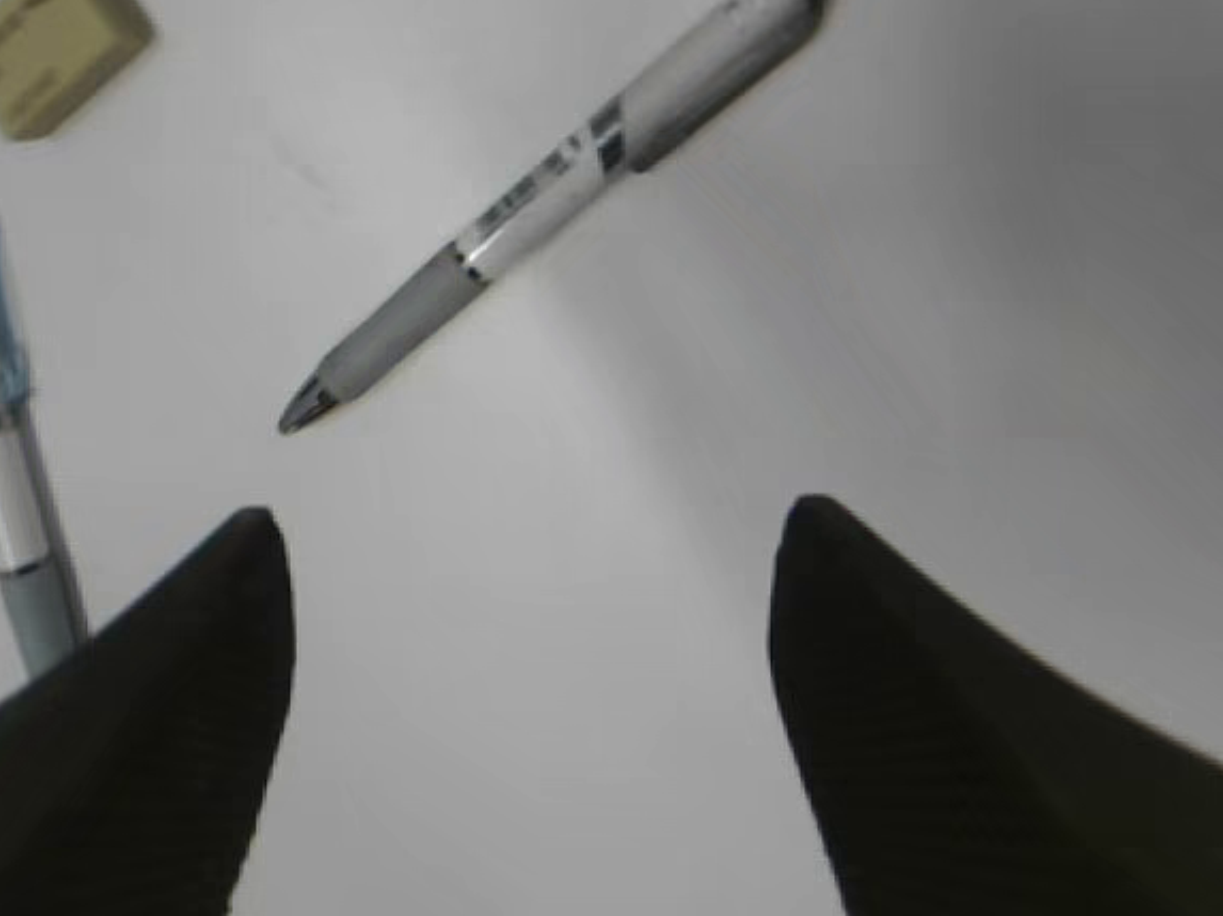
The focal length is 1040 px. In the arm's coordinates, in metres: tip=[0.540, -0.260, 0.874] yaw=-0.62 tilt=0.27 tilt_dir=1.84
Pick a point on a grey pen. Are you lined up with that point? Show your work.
Grey pen: at (769, 18)
Where the gripper would land: (623, 375)
Error right in the picture ≈ 0.024 m
Error up in the picture ≈ 0.068 m
Picture right, in the arm's axes = (cos(yaw), sin(yaw)) = (cos(-0.62), sin(-0.62)) = (0.814, -0.581)
Picture up, in the arm's axes = (-sin(yaw), cos(yaw)) = (0.581, 0.814)
Move = error right × picture right + error up × picture up = 0.024 × (0.814, -0.581) + 0.068 × (0.581, 0.814) = (0.059, 0.041) m
Target = tip + move = (0.540, -0.260) + (0.059, 0.041) = (0.599, -0.219) m
Length of the move = √(0.059² + 0.041²) = 0.072 m
Lined up (within 0.02 m)? 0.072 ≥ 0.02, so no
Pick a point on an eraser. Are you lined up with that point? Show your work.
Eraser: at (67, 28)
Where the gripper would land: (623, 375)
Error right in the picture ≈ -0.106 m
Error up in the picture ≈ 0.066 m
Picture right, in the arm's axes = (cos(yaw), sin(yaw)) = (cos(-0.62), sin(-0.62)) = (0.814, -0.581)
Picture up, in the arm's axes = (-sin(yaw), cos(yaw)) = (0.581, 0.814)
Move = error right × picture right + error up × picture up = -0.106 × (0.814, -0.581) + 0.066 × (0.581, 0.814) = (-0.048, 0.115) m
Target = tip + move = (0.540, -0.260) + (-0.048, 0.115) = (0.492, -0.145) m
Length of the move = √((-0.048)² + 0.115²) = 0.125 m
Lined up (within 0.02 m)? 0.125 ≥ 0.02, so no
